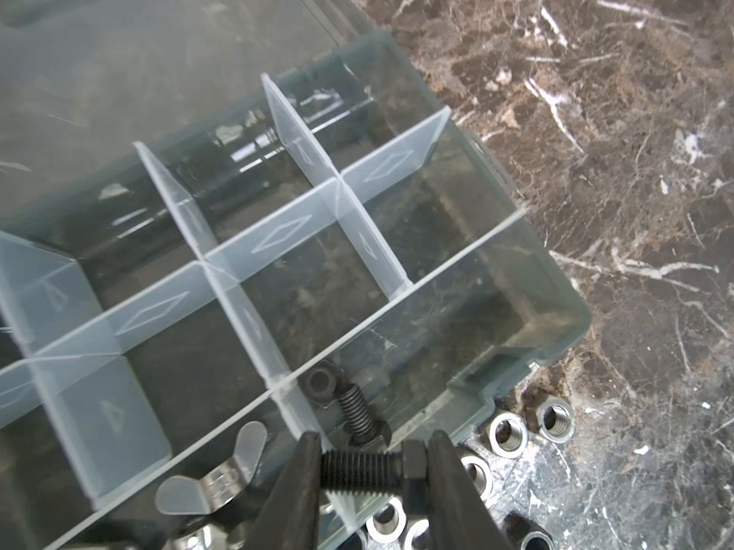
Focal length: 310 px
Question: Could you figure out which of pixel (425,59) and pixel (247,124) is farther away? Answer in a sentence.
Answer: It's pixel (425,59).

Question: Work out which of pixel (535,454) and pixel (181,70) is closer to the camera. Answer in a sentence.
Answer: Pixel (535,454) sits closer.

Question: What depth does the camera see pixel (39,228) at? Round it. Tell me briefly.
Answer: Roughly 6 in from the viewpoint.

